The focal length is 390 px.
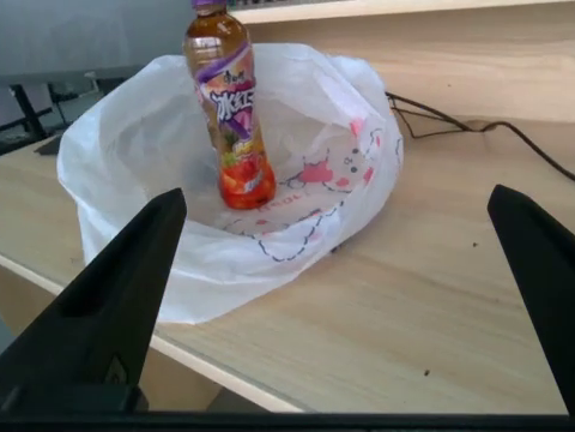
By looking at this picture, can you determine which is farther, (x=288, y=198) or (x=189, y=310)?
(x=288, y=198)

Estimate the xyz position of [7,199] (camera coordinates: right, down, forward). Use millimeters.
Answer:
(-409, -24, 601)

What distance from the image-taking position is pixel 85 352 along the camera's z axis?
7.0 cm

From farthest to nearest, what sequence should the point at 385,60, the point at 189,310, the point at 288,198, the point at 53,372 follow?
the point at 385,60, the point at 288,198, the point at 189,310, the point at 53,372

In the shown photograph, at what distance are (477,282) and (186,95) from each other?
352 millimetres

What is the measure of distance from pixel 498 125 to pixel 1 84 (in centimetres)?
86.7

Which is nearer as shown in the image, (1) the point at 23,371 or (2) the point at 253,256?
(1) the point at 23,371

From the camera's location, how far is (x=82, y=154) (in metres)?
0.358

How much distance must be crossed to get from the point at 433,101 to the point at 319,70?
0.247 m

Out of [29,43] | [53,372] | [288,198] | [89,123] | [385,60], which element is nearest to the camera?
[53,372]

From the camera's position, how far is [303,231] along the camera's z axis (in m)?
0.337

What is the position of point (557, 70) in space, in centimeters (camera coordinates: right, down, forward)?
(35.4, -19.1, 48.9)

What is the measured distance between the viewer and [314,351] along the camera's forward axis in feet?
0.891

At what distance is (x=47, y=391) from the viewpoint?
63 millimetres

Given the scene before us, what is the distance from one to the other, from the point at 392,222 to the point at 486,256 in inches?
3.67

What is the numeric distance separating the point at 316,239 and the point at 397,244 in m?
0.080

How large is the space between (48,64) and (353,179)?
0.604 m

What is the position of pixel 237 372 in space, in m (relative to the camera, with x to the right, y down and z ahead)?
(-0.033, 0.105, 0.267)

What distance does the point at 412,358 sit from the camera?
253 millimetres

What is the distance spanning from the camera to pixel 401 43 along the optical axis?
0.578m

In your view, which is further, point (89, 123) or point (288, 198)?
point (288, 198)

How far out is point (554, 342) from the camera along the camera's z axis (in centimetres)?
8.3

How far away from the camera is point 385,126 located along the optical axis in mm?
387
